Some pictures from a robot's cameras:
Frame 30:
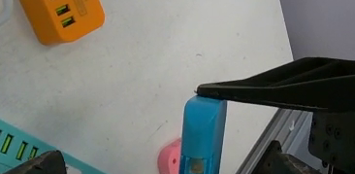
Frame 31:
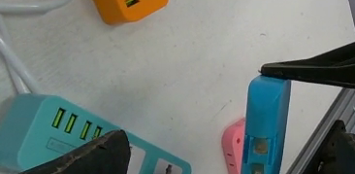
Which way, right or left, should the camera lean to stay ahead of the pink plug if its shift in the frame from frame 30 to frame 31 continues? right
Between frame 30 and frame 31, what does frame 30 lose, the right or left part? left
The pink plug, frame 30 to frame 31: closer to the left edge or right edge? right edge
